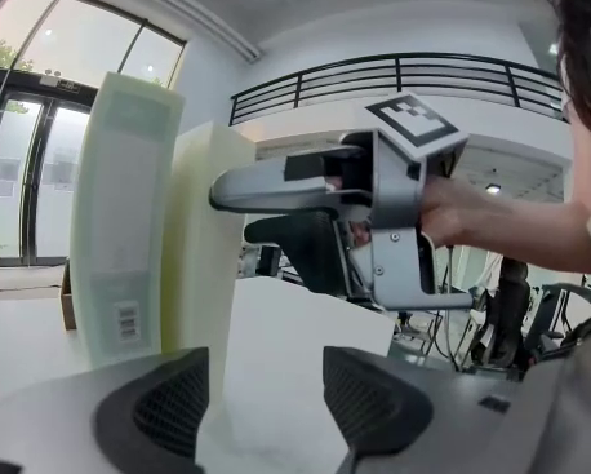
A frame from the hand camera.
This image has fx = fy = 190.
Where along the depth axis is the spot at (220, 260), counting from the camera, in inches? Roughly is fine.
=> 6 in.
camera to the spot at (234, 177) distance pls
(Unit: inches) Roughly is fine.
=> 5 in.
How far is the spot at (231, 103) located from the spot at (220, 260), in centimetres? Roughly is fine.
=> 453 cm.
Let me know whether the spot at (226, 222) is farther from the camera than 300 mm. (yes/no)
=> No.
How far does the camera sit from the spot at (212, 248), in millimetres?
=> 154 mm.
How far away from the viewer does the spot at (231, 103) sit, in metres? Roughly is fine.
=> 3.50 m.
